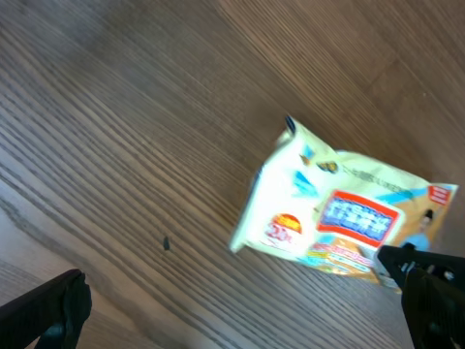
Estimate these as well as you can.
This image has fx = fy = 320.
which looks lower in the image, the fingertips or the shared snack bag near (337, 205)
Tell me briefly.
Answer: In the image, the fingertips appear lower than the shared snack bag near (337, 205).
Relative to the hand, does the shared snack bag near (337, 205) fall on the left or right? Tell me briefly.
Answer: The shared snack bag? right.
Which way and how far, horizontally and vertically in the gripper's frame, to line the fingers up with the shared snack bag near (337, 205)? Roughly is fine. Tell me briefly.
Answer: Shift 9 cm right and 8 cm down.
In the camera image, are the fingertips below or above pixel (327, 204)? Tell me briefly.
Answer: The fingertips appear below pixel (327, 204) in the camera image.
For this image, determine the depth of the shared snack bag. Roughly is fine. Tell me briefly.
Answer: 30 cm, roughly.
